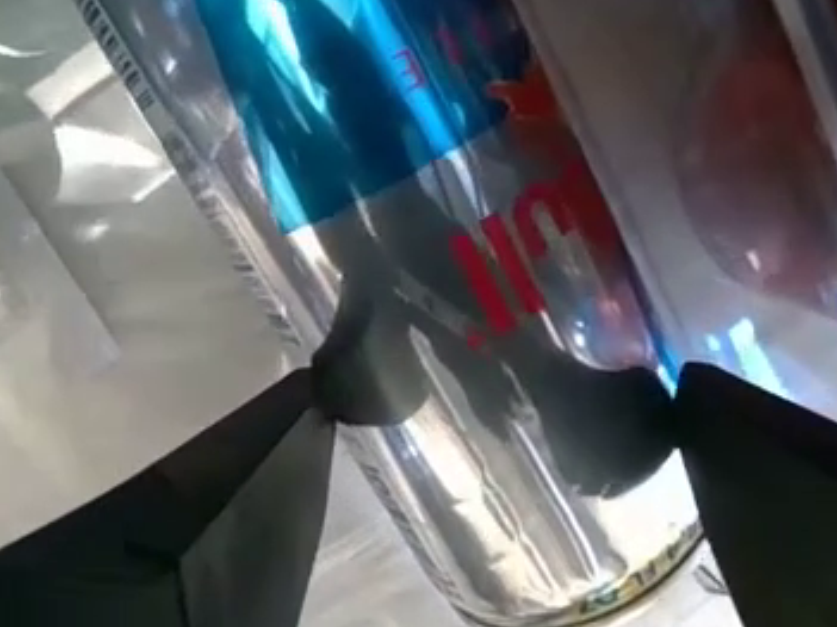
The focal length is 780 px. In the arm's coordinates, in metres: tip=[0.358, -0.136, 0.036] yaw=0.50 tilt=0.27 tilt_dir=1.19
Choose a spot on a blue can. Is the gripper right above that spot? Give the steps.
Blue can: pixel (454, 241)
Where the gripper would land: (518, 400)
Gap right in the picture ≈ -0.013 m
Gap up in the picture ≈ 0.025 m
Picture right, in the arm's axes = (cos(yaw), sin(yaw)) = (cos(0.50), sin(0.50)) = (0.878, 0.479)
Picture up, in the arm's axes = (-sin(yaw), cos(yaw)) = (-0.479, 0.878)
Move = gap right × picture right + gap up × picture up = -0.013 × (0.878, 0.479) + 0.025 × (-0.479, 0.878) = (-0.023, 0.016) m
Target = tip + move = (0.358, -0.136) + (-0.023, 0.016) = (0.335, -0.120) m
Distance to move = √((-0.023)² + 0.016²) = 0.028 m
Lined up (within 0.02 m)? 0.028 ≥ 0.02, so no
